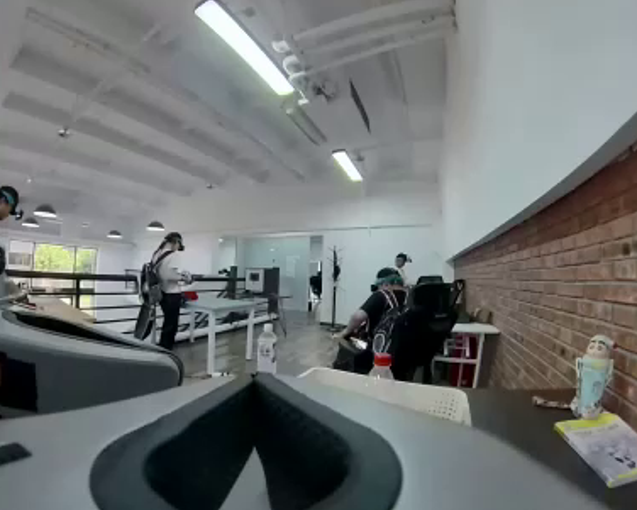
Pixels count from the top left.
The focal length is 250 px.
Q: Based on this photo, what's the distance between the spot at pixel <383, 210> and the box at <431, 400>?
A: 5.04 m
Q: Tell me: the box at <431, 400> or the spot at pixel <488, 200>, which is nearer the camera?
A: the box at <431, 400>
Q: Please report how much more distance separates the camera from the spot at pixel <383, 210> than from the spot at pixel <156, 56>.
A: 3.29 m
